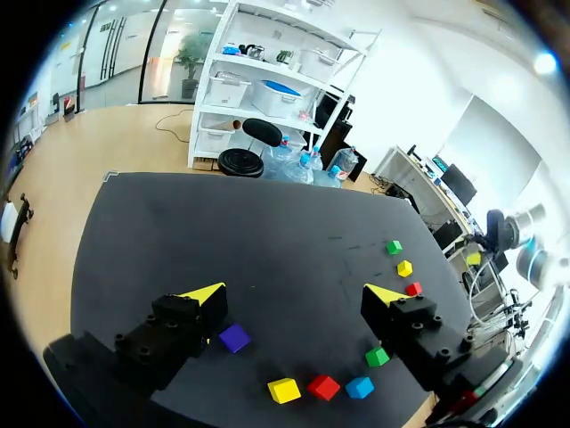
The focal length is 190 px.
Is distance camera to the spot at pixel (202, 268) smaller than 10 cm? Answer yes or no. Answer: No.
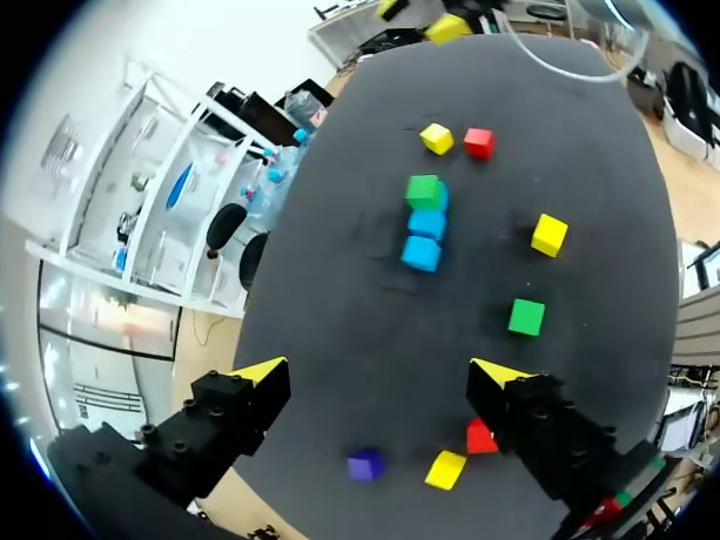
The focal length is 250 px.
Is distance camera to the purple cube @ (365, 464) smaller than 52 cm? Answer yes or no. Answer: Yes.
